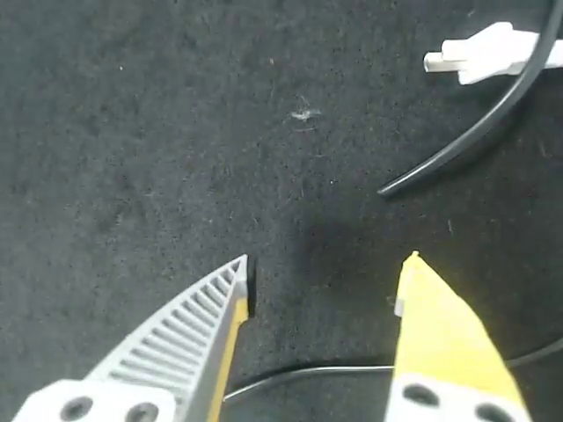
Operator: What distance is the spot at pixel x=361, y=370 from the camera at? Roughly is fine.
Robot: 15 cm
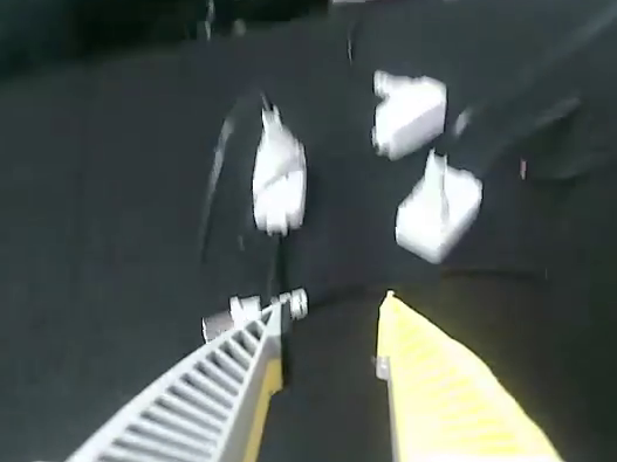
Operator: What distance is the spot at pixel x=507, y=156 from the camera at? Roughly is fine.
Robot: 33 cm
